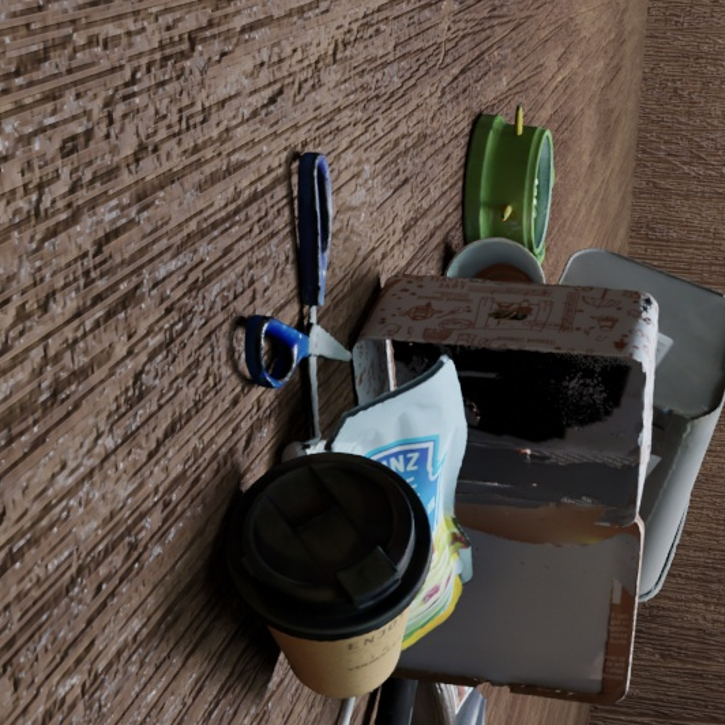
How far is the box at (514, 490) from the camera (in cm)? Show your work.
Edge pixels: (512, 282), (512, 691)
Physical size across the line of sight ≈ 25.9 cm
Apparent size = 691 − 282 = 409 px
Focal length ≈ 1250 px
Distance = focal length × physical size / apparent size = 1250 × 25.9 / 409 = 79.2 cm
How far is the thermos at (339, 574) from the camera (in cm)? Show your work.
Edge pixels: (331, 452), (331, 698)
Physical size across the line of sight ≈ 11.9 cm
Apparent size = 698 − 452 = 246 px
Distance = focal length × physical size / apparent size = 1250 × 11.9 / 246 = 60.5 cm
